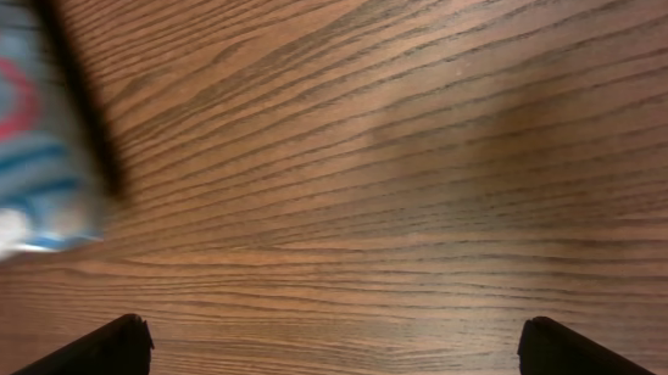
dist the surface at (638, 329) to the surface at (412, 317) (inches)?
4.2 in

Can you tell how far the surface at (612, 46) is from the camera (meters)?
0.157 m

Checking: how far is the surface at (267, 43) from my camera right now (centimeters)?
20.8 cm

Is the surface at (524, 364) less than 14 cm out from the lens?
Yes

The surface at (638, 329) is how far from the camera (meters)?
0.185 m

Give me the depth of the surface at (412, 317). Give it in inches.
8.9 in

